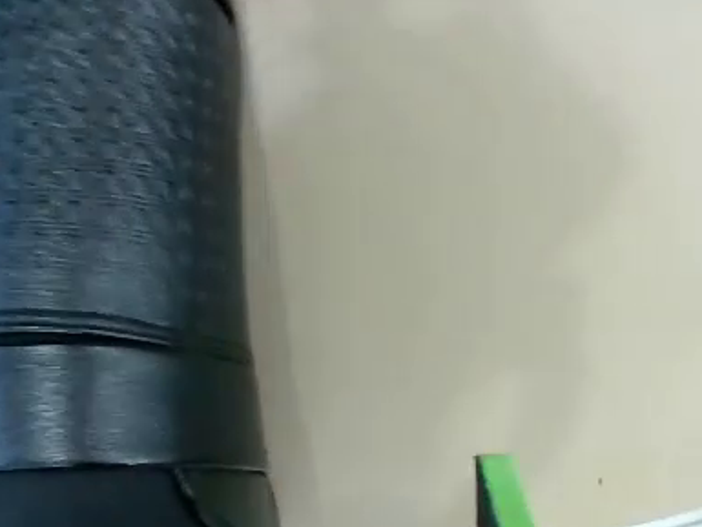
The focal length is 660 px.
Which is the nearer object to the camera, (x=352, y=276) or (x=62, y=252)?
(x=62, y=252)

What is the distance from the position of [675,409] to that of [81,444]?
0.199 meters

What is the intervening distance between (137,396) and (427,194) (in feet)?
0.330

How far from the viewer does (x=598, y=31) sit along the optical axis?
0.544 ft

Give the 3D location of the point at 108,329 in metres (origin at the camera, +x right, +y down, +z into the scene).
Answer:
(-0.043, 0.011, 0.111)

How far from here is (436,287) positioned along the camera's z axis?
191 mm

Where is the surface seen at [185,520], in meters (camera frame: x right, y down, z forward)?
(-0.029, 0.045, 0.109)

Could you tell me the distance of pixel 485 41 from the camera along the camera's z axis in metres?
0.165

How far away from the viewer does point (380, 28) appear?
0.163 meters

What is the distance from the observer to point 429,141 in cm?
17.5

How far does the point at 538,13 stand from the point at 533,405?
0.123 metres

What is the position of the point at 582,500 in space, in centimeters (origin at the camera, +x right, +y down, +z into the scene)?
(8.8, 8.8, 22.8)

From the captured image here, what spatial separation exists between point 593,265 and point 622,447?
0.076 metres

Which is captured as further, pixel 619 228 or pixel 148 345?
pixel 619 228

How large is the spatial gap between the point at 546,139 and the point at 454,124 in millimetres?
26

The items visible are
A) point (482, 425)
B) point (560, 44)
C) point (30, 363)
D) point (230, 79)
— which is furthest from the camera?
point (482, 425)

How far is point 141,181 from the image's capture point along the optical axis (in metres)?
0.119

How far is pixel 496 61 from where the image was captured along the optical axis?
0.168 meters

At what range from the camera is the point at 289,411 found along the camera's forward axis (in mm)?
204

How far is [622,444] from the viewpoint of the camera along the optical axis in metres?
0.220

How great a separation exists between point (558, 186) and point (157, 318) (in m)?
0.119

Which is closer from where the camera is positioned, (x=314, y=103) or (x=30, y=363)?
(x=30, y=363)

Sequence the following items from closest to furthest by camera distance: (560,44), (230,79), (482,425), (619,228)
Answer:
(230,79) → (560,44) → (619,228) → (482,425)
